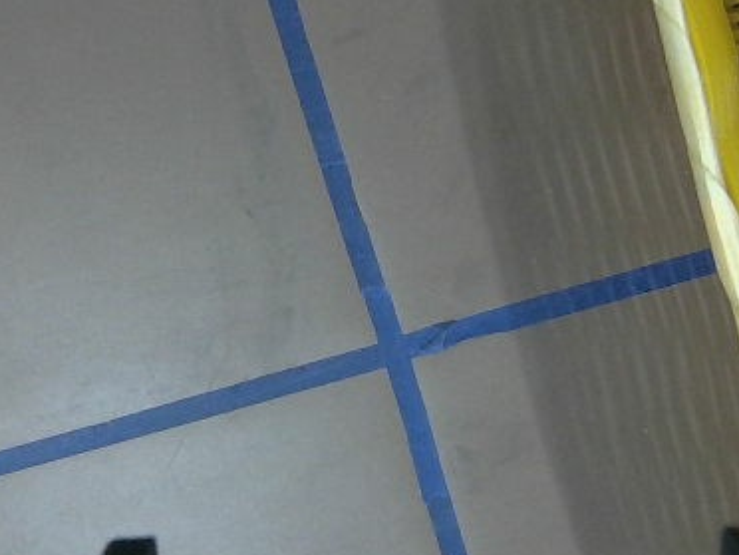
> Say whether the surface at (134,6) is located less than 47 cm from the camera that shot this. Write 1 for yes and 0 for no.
1
